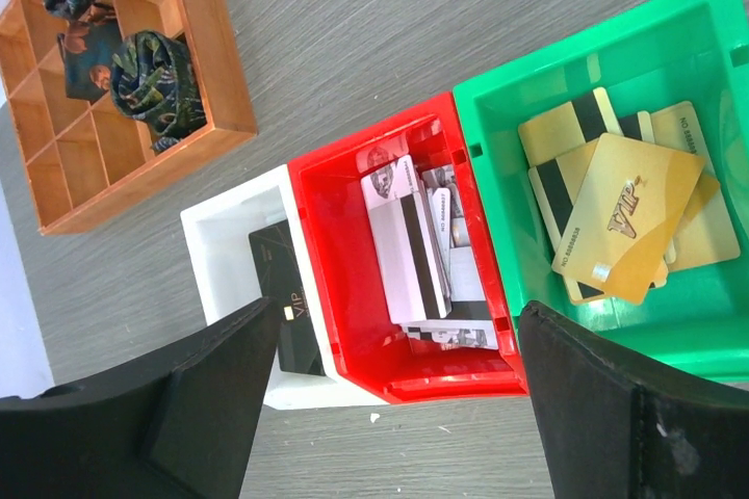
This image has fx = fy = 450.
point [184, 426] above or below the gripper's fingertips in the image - Below.
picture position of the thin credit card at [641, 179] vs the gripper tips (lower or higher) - Higher.
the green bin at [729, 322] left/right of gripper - Right.
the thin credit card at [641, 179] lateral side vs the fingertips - Right.
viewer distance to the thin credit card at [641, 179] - 0.242 m.
